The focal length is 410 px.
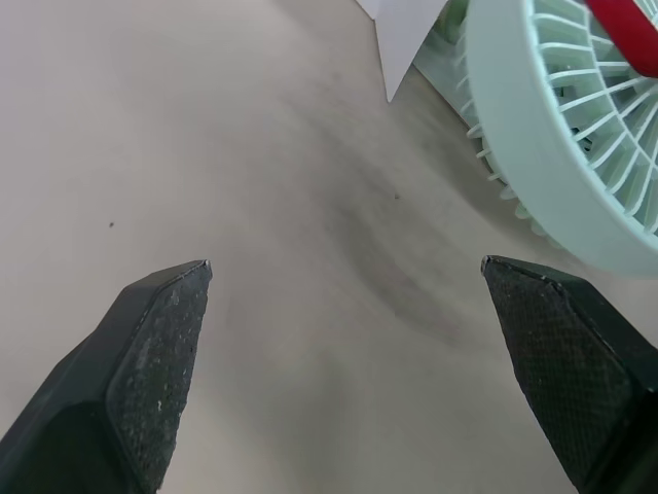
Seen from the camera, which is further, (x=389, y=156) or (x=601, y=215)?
(x=389, y=156)

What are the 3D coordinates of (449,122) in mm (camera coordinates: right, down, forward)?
(70, -73, 235)

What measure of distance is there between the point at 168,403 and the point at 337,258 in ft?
0.40

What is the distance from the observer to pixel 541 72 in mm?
108

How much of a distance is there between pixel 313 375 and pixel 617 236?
0.378ft

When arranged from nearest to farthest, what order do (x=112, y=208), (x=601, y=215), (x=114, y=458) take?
(x=114, y=458)
(x=601, y=215)
(x=112, y=208)

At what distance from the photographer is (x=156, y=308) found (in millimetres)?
70

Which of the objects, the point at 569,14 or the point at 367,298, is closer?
the point at 569,14

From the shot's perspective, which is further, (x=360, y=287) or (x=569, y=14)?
(x=360, y=287)

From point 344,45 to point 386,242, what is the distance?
12.1 cm

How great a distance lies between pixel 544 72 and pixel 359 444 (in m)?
0.14

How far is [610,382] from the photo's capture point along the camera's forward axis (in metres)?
0.06

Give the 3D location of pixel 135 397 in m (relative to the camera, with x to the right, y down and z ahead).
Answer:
(-0.030, 0.023, 0.062)

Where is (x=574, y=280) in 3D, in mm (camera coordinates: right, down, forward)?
(45, 6, 74)

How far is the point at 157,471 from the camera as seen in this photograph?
0.07m

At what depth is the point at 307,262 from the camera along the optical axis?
7.19 inches

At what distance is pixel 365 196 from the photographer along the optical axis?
204 millimetres

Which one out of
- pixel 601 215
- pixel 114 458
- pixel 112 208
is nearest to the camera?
pixel 114 458

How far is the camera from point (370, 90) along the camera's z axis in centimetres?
22.9

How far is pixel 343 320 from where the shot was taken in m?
0.18

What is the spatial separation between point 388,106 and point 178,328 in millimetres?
188

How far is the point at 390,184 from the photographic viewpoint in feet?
0.69

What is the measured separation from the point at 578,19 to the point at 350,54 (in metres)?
0.14
